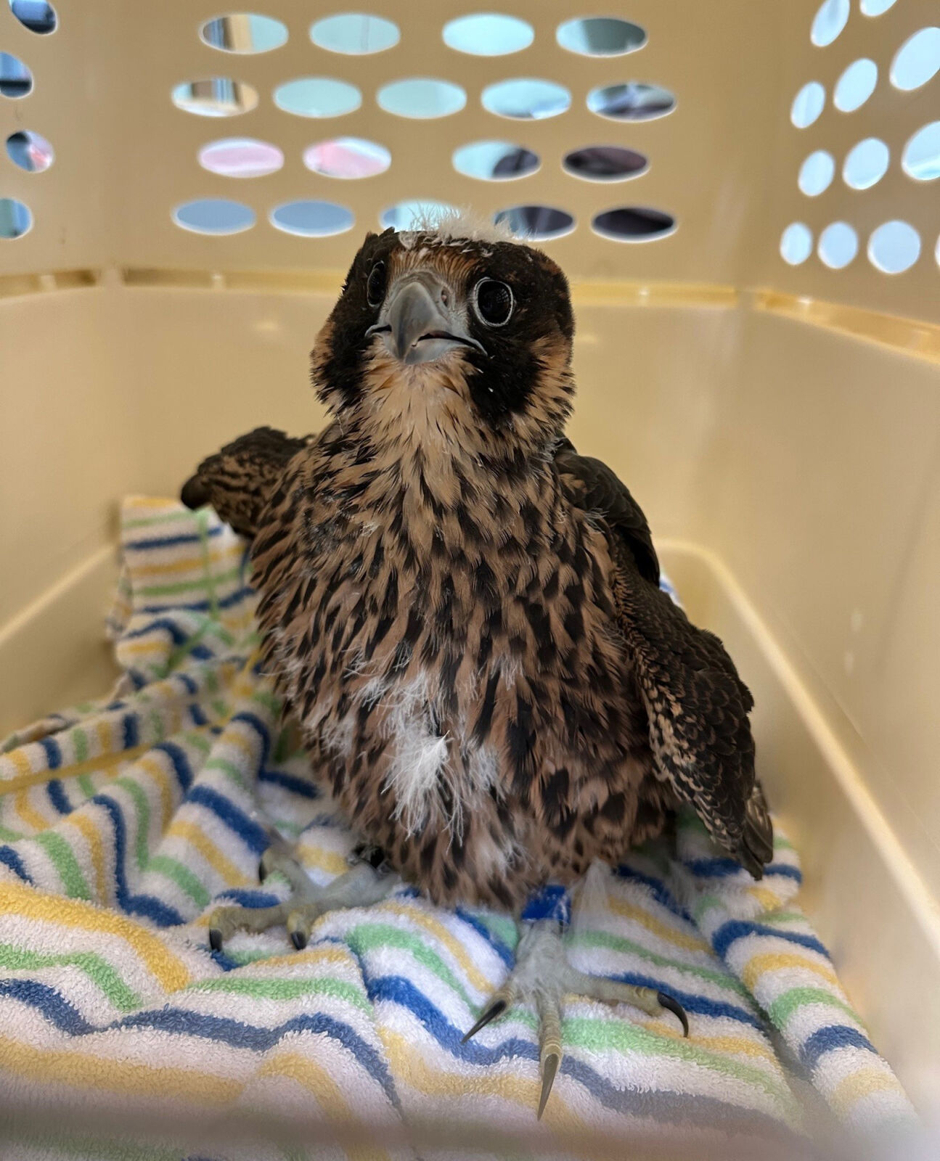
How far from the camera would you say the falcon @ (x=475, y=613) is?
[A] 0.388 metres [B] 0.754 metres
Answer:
A
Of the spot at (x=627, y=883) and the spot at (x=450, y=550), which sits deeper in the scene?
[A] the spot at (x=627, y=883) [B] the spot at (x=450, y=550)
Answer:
A
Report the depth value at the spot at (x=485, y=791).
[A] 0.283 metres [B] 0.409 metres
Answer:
B
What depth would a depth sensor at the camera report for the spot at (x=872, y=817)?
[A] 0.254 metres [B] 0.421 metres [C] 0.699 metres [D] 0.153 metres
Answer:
B
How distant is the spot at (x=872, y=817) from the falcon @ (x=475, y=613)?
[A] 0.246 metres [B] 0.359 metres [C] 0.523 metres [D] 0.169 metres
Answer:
D
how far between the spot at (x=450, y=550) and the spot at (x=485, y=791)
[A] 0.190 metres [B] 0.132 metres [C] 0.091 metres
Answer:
C
